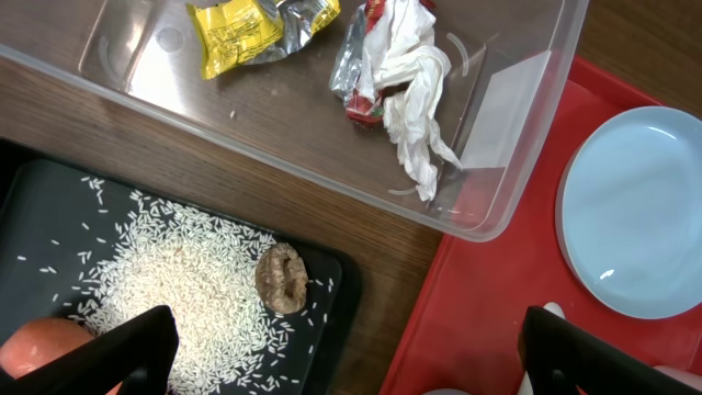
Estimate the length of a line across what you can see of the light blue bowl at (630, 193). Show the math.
Actual size ≈ 18.1 cm
Opposite edges: (629, 111), (629, 315)
Size in the image = 315 − 111 = 204 px
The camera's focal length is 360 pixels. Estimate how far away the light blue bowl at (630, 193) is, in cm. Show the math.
Distance from the camera = focal length × actual size ÷ size in the image = 360 × 18.1 ÷ 204 = 31.9 cm
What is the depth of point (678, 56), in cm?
33.7
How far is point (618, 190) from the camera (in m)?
0.32
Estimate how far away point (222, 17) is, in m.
0.25
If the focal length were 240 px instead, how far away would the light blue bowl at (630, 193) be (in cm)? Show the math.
Distance from the camera = focal length × actual size ÷ size in the image = 240 × 18.1 ÷ 204 = 21.3 cm
